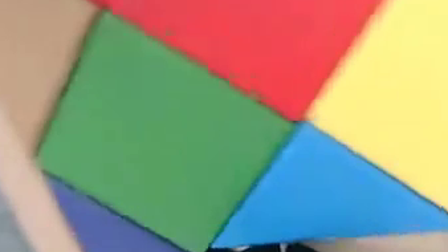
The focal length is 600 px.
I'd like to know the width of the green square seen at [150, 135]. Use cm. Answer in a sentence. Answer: The real-world width of the green square seen at [150, 135] is close to 4.0 centimeters.
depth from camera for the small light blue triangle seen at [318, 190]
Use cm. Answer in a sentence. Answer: From the viewpoint of this photo, the small light blue triangle seen at [318, 190] is 12.3 centimeters away.
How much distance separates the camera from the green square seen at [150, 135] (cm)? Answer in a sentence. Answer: The green square seen at [150, 135] appears at a camera distance of 12.1 centimeters.
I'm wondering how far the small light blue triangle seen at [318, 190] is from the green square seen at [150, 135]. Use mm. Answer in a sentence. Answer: Measured in 3D, the distance from the green square seen at [150, 135] to the small light blue triangle seen at [318, 190] is 36 millimeters.
